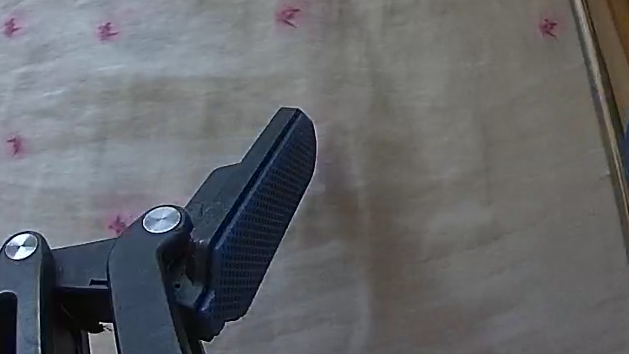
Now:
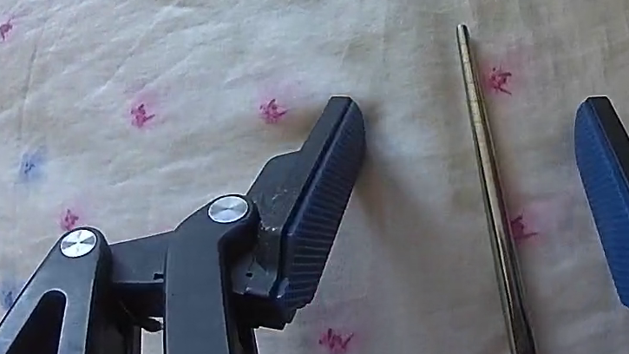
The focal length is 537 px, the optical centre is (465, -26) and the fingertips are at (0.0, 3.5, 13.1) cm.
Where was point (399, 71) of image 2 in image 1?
[209, 9]
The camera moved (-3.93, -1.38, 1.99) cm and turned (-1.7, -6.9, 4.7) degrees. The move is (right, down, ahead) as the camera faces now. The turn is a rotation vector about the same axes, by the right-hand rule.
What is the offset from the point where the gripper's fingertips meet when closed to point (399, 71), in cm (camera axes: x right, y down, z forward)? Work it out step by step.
Match in image 1: (209, 9)
Lens distortion: too large to triangulate
Depth by eye ≈ 13.0 cm
Right of the camera = (x − centre x) × depth / focal length = (399 − 465) × 13.0 / 537 = -1.6 cm
Down from the camera = (y − centre y) × depth / focal length = (71 − (-26)) × 13.0 / 537 = 2.3 cm
From the fingertips = (right, down, depth) − fingertips = (-1.6, 2.3, 13.0) − (0.0, 3.5, 13.1) = (-1.6, -1.2, -0.1) cm
Between the fingers? maybe
